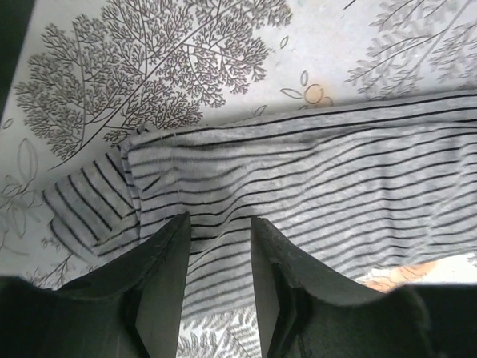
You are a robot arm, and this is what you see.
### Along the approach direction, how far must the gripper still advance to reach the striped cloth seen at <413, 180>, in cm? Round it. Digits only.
3

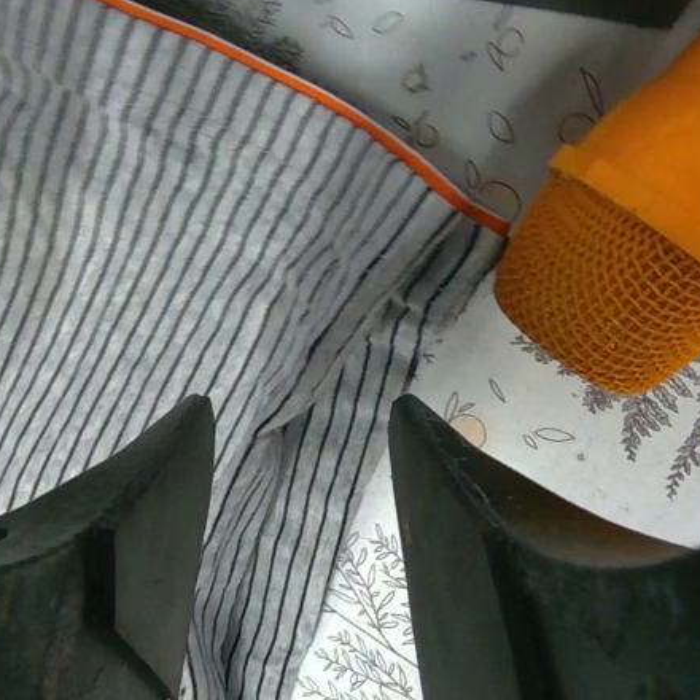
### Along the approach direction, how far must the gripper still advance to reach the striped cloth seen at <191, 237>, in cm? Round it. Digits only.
6

